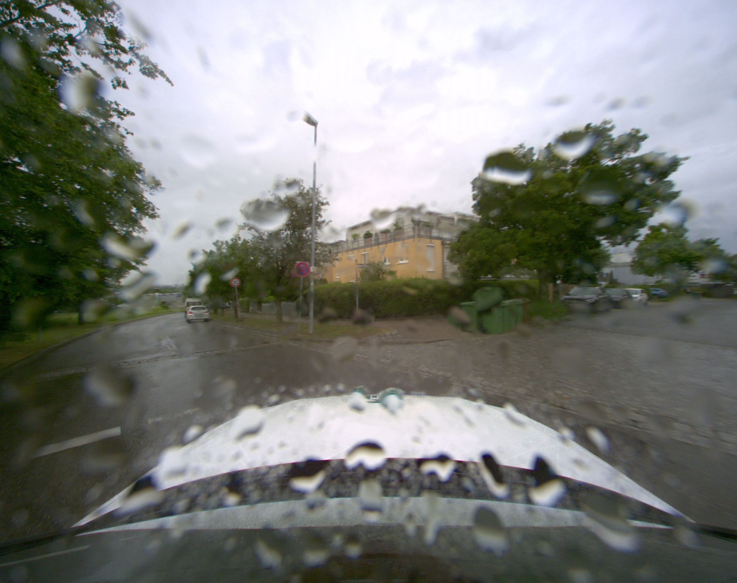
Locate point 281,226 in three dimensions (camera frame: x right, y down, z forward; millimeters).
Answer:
(-3857, -2618, 11549)

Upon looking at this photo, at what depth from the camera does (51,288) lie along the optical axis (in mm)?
9181

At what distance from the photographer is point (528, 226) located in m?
11.7

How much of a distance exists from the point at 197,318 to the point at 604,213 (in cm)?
2875

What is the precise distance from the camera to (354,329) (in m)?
9.84

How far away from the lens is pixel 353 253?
2927cm

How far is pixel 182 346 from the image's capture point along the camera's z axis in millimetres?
9424

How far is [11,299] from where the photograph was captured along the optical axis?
869 cm

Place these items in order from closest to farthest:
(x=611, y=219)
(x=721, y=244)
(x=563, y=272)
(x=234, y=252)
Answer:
(x=611, y=219), (x=234, y=252), (x=563, y=272), (x=721, y=244)

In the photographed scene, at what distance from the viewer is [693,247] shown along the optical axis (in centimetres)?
3067

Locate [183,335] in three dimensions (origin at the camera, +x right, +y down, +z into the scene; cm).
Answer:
(-889, 212, 1290)

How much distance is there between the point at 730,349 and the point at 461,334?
22.3ft

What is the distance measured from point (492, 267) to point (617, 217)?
199 inches

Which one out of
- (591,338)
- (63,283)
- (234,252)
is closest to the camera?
(591,338)

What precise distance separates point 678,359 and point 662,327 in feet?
22.8

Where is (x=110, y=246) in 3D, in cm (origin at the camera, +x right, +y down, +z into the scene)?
(-1067, -172, 1118)

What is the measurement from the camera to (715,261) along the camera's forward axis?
27.7m

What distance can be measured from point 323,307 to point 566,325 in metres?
14.3

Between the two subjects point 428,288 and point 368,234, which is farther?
point 368,234

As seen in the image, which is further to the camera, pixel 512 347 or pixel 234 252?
pixel 234 252

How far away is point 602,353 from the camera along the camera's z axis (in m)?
6.48

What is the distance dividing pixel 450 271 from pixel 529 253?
12644 mm

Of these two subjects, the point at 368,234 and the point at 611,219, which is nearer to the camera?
the point at 611,219
